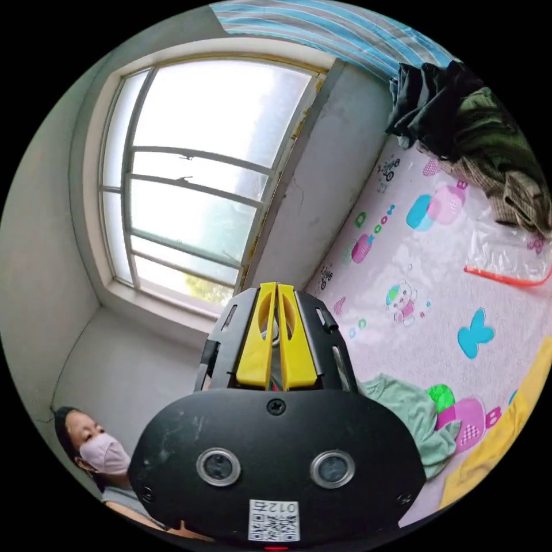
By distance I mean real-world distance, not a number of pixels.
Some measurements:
**Question:** How far is pixel column 137, row 240 away from pixel column 377, row 337?
**Answer:** Roughly 214 cm

**Question:** From where this photo was taken, how far away is pixel column 137, row 240?
**Answer:** Roughly 133 cm

**Question:** Checking: how far is pixel column 326, row 251 from my camera right now?
**Answer:** Roughly 118 cm

